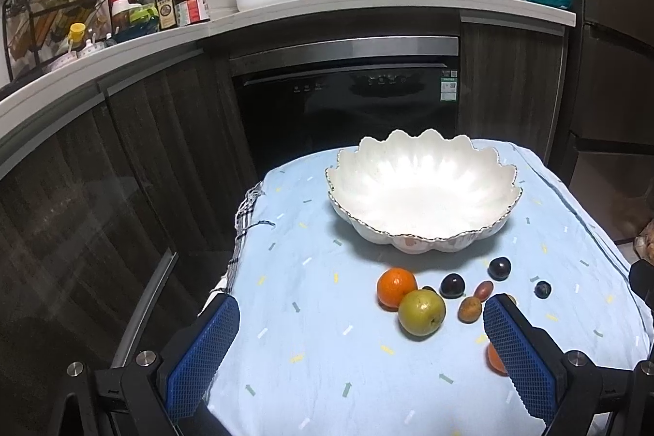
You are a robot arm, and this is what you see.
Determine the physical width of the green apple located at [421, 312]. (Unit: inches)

About 1.8 in.

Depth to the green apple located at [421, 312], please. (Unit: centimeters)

About 26.6 cm.

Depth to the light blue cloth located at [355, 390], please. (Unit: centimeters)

About 24.3 cm.

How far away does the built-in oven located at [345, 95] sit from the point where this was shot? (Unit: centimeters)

About 71.3 cm.

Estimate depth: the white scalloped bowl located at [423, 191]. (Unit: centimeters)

About 47.7 cm.

